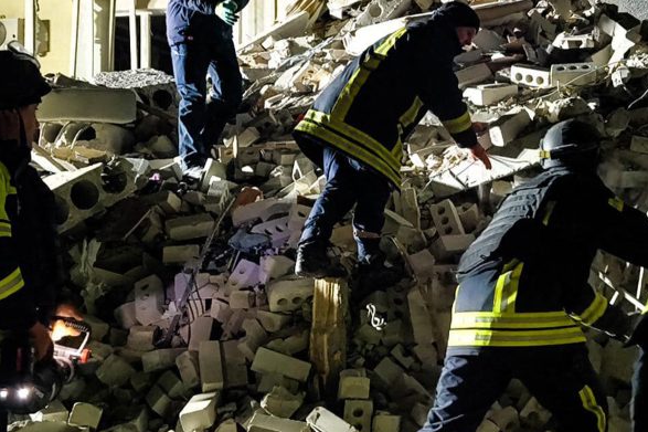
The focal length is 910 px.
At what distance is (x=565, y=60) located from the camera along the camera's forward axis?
6581 millimetres

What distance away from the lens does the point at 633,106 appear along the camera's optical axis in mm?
5752

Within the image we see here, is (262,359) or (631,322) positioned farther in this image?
(262,359)

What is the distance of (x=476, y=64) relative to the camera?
6742 millimetres

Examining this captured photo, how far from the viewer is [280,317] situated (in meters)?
4.99

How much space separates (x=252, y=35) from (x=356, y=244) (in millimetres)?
6881

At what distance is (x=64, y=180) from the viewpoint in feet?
18.5

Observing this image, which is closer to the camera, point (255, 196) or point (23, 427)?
point (23, 427)

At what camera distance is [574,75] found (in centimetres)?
604

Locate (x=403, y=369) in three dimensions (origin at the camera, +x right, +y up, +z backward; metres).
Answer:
(0.42, -0.81, -4.78)

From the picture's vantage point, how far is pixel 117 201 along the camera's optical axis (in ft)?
19.4

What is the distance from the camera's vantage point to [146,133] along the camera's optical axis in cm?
732

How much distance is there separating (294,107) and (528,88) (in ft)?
6.42

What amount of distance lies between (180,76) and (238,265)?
162 cm

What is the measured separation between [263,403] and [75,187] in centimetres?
203

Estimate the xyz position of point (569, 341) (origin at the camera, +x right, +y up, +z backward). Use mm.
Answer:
(909, -467, -3322)

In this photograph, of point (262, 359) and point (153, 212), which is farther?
point (153, 212)

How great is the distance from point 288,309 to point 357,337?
0.41 meters

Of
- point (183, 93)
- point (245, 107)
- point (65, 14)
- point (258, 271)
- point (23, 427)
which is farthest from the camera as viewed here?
point (65, 14)

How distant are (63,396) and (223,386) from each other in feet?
2.80

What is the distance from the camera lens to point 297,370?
4729 millimetres

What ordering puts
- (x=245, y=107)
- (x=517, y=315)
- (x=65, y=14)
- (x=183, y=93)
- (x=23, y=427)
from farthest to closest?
(x=65, y=14)
(x=245, y=107)
(x=183, y=93)
(x=23, y=427)
(x=517, y=315)

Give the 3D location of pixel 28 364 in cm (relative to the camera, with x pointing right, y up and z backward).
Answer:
(-94, -47, -295)
